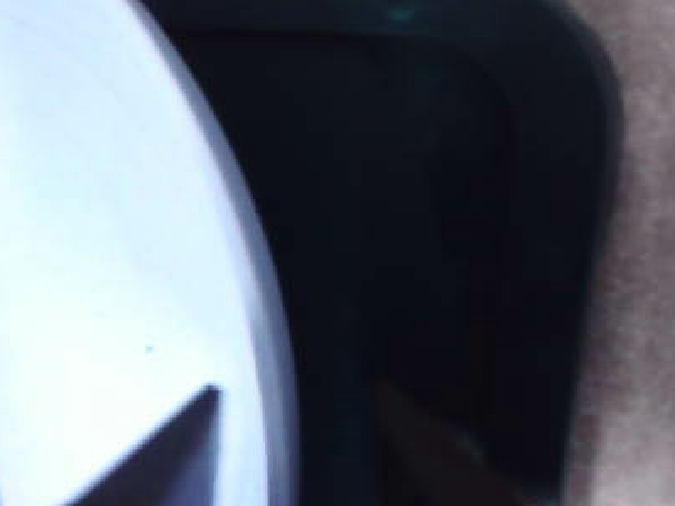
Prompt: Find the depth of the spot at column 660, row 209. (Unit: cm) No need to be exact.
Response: 11 cm

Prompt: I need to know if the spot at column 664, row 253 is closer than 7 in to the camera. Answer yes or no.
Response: Yes

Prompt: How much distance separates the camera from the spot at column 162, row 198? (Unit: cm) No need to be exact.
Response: 13 cm

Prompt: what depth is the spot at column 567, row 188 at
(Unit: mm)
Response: 107 mm

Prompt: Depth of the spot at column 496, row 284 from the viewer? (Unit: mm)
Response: 117 mm

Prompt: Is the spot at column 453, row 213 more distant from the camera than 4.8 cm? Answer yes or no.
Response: Yes

